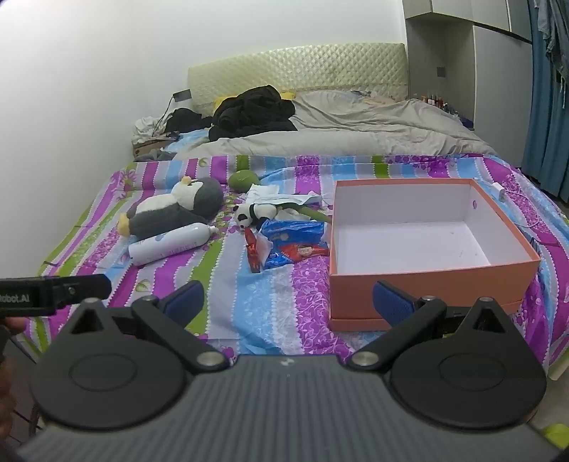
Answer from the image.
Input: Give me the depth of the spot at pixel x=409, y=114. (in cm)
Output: About 118.5 centimeters.
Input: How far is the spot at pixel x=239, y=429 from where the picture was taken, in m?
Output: That's 0.035 meters.
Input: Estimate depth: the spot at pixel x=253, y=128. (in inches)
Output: Close to 48.0 inches.
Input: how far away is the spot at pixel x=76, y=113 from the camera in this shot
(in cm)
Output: 114.9 centimeters, roughly.
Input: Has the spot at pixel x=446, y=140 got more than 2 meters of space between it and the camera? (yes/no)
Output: No
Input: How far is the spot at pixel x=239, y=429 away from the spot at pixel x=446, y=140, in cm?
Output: That's roughly 109.4 centimeters.
